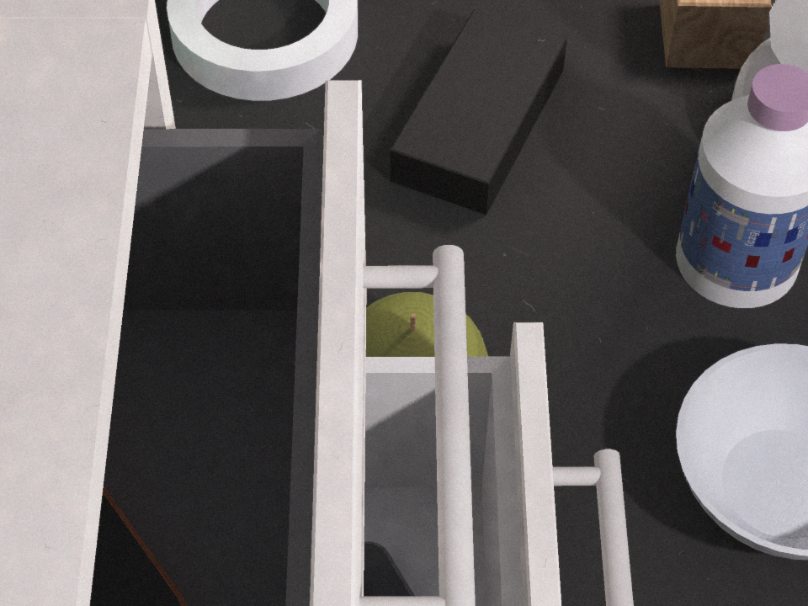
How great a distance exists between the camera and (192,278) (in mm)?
626

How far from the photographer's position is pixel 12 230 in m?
0.489

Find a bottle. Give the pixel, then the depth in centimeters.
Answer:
(750, 194), 77.3 centimeters

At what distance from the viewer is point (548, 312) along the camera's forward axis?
842 mm

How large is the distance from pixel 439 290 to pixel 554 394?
256 millimetres

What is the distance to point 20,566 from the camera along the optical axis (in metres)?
0.426

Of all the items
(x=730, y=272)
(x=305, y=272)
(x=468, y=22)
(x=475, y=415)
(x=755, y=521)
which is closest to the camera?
(x=305, y=272)

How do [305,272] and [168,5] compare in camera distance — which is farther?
[168,5]

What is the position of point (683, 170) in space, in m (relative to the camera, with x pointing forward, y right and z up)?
(0.897, 0.152, 0.072)

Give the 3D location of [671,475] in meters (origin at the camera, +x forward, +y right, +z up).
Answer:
(0.787, 0.127, -0.082)

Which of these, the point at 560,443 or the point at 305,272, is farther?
the point at 560,443

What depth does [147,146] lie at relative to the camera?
563 millimetres

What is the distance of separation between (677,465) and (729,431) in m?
0.029

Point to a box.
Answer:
(478, 111)

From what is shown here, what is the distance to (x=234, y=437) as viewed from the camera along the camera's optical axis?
610 mm

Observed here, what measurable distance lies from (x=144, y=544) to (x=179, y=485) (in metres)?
0.030

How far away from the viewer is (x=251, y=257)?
24.23 inches

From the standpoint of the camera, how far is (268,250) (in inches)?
24.08

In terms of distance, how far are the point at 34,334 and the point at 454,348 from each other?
15.0cm
